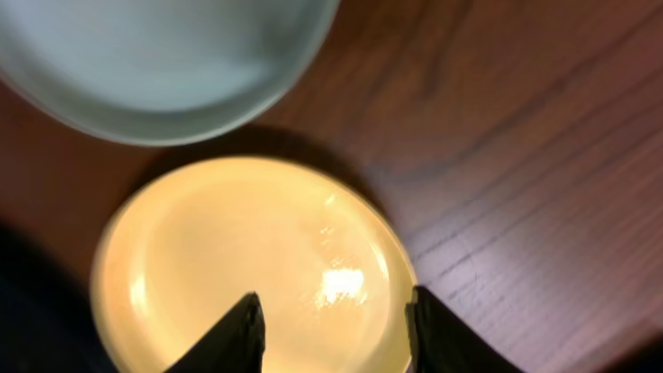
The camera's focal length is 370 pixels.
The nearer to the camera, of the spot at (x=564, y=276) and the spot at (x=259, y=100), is the spot at (x=259, y=100).
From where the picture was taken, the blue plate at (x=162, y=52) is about one hundred eighty-nine millimetres away.
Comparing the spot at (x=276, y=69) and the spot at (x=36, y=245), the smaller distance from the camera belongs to the spot at (x=276, y=69).
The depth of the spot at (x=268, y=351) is two hundred twenty-eight millimetres.
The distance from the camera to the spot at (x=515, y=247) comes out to two hundred six millimetres.
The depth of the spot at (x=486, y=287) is two hundred fourteen millimetres.
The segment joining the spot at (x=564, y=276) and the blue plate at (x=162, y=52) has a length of two hundred fifty-five millimetres.
